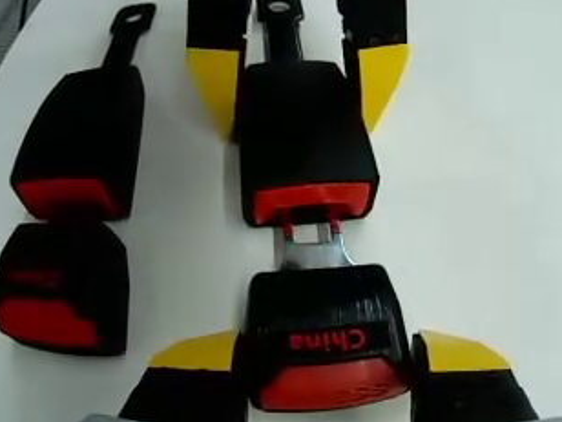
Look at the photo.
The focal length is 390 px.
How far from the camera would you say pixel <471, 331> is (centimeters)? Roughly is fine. 14 centimeters
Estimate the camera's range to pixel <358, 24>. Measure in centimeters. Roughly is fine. 13 centimeters
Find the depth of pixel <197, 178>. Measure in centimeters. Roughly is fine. 17 centimeters
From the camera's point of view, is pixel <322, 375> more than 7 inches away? no
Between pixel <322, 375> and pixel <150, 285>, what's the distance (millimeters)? 75 millimeters
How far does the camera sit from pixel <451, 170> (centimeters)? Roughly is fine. 18 centimeters
